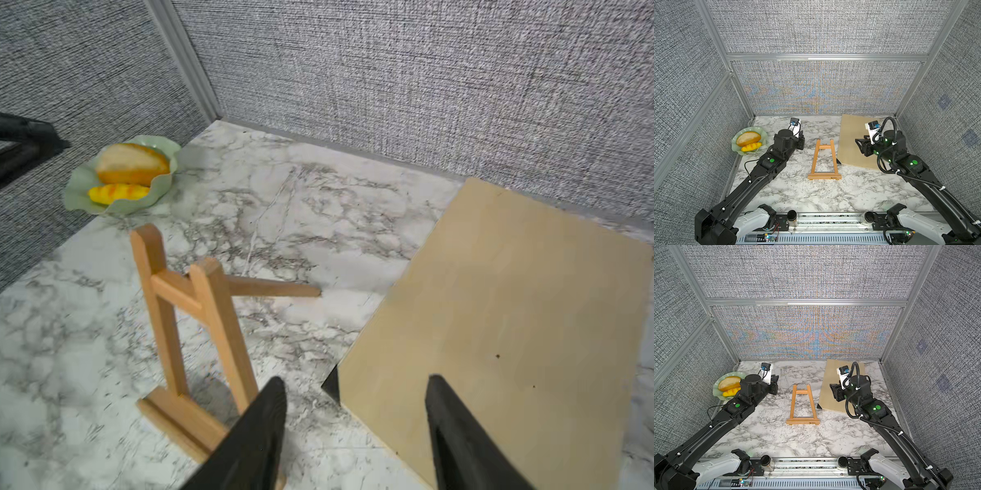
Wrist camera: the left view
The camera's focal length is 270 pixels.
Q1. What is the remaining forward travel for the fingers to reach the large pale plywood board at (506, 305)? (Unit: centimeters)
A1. 26.0 cm

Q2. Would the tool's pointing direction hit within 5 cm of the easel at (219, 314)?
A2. No

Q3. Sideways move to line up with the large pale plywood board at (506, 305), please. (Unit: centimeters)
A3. 21.7 cm right

